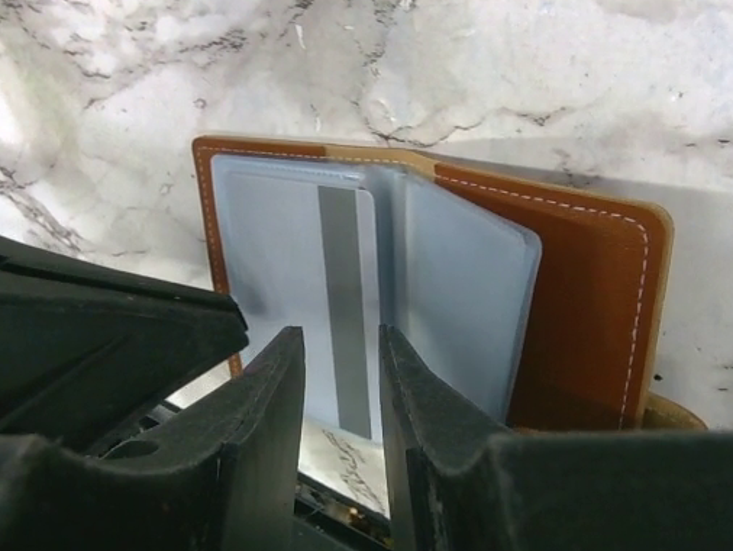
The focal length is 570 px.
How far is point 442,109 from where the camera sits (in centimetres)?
14.7

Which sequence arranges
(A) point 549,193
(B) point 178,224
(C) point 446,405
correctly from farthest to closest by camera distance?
(B) point 178,224, (A) point 549,193, (C) point 446,405

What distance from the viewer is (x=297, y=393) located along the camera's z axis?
130 mm

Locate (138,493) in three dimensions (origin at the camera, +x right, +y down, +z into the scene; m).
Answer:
(-0.017, 0.016, 0.043)

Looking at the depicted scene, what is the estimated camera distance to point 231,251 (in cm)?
19.6

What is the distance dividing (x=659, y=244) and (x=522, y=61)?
2.05 inches

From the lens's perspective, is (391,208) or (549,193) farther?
(391,208)

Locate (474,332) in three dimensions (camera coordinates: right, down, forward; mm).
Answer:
(26, 14, 139)

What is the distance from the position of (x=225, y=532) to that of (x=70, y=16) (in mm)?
225

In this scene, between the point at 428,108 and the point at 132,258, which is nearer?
the point at 428,108

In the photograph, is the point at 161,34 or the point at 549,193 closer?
the point at 549,193

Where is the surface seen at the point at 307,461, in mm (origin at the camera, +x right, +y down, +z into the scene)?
(-24, 77, 237)

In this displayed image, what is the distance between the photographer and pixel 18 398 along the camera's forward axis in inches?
5.87

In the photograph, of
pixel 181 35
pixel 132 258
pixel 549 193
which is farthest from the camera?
pixel 132 258

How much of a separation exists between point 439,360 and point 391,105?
0.07m

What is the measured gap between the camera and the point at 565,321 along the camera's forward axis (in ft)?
0.47

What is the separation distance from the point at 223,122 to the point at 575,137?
4.58 inches

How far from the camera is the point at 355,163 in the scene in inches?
6.33

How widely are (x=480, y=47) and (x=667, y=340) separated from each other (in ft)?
0.28

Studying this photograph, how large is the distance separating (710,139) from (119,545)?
0.415 feet

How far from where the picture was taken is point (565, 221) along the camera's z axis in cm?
13.1

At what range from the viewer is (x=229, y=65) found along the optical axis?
0.597 ft

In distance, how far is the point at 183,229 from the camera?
227 millimetres
